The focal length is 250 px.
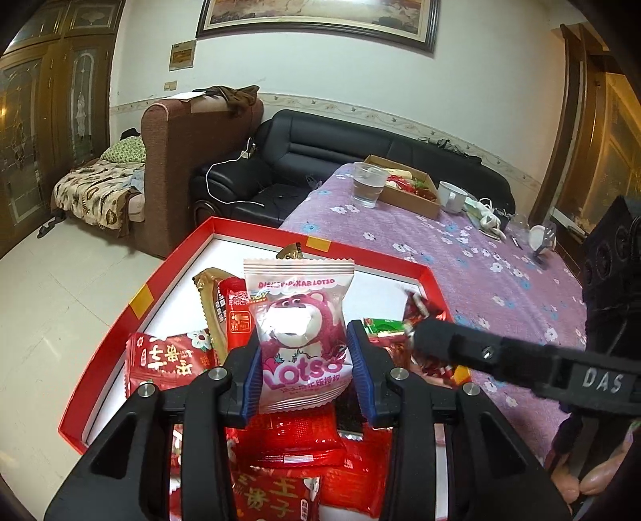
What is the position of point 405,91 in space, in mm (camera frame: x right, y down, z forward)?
(682, -1203, 1327)

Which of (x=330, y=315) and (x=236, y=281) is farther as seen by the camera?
(x=236, y=281)

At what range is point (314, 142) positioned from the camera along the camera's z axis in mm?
1450

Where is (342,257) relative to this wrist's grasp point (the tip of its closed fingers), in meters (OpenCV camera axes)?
(0.038, -0.041, 0.141)

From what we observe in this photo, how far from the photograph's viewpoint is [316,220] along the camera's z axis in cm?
36.1

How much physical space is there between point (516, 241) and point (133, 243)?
1.90m

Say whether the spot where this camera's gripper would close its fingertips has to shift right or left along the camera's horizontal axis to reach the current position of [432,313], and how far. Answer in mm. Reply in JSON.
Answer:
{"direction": "right", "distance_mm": 64}

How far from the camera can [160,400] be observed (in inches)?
2.44

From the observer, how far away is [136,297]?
15.0cm

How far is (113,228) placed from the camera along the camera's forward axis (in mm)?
1203

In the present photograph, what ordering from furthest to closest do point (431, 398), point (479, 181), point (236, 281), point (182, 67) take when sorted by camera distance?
point (182, 67), point (479, 181), point (236, 281), point (431, 398)

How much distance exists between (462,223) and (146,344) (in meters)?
0.65

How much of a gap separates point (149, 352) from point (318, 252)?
196 mm

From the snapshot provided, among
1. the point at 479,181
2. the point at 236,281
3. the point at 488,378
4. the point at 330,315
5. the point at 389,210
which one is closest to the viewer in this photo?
the point at 330,315

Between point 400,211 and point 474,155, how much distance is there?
1.55 meters

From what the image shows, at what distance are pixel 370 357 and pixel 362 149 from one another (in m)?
1.55

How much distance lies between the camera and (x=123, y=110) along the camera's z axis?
1.81 metres

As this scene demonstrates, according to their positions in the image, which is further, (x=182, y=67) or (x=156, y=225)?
(x=182, y=67)

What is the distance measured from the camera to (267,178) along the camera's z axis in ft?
4.77

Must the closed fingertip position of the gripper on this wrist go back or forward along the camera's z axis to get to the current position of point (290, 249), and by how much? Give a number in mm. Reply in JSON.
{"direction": "forward", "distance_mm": 35}

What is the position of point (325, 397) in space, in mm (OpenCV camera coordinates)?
(8, 59, 97)

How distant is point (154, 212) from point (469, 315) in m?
1.39

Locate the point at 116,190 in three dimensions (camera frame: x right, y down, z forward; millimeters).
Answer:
(-1210, -458, 1161)

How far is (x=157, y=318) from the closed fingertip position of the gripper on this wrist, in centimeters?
12.9

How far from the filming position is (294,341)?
96mm

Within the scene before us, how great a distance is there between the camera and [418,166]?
1.37 metres

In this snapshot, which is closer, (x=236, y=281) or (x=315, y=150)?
(x=236, y=281)
